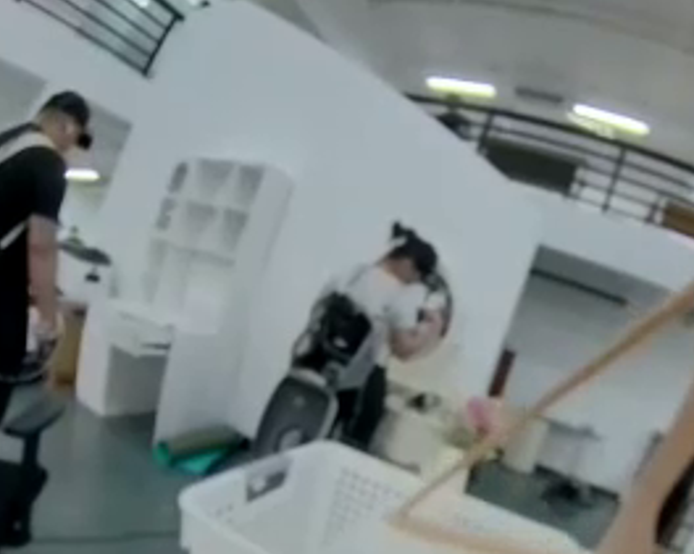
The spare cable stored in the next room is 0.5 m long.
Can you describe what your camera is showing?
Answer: A blurry, tilted view of a white-walled indoor room with people wearing dark caps, white shelving, chairs and a white plastic basket in front, below an upper level with dark railings.
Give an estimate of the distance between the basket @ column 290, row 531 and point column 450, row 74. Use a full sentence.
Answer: The estimated distance from point column 450, row 74 to the basket @ column 290, row 531 is 7.99 m.
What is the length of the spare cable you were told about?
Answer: The spare cable is 0.5 m long.
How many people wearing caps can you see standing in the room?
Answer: Two people wearing caps are standing in the room.
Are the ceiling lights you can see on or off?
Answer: They are on.
